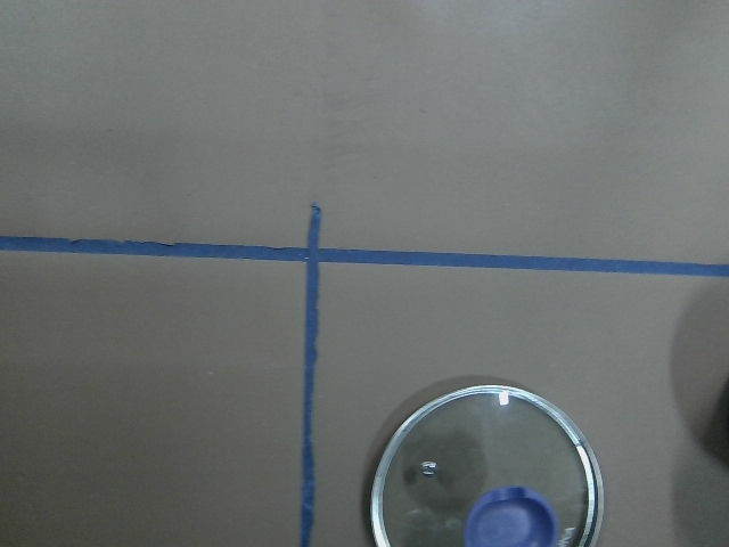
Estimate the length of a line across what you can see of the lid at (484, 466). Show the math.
True size ≈ 16.9 cm
Endpoints: (379, 466), (597, 466)
Apparent size = 597 - 379 = 218 px
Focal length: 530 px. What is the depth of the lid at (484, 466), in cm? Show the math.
Distance from the camera = focal length * true size / apparent size = 530 * 16.9 / 218 = 41.1 cm
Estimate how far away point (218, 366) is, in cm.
37.8
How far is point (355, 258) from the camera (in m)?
0.389
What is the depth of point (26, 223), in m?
0.365
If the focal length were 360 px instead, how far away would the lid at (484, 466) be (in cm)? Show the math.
Distance from the camera = focal length * true size / apparent size = 360 * 16.9 / 218 = 27.9 cm
